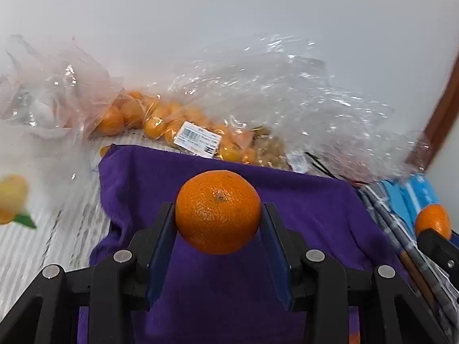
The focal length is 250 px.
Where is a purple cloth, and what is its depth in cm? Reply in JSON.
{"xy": [218, 312], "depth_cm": 17.2}
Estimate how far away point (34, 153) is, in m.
0.236
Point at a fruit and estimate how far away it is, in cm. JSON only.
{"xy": [218, 210], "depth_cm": 10.4}
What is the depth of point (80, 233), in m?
0.190
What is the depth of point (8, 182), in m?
0.189
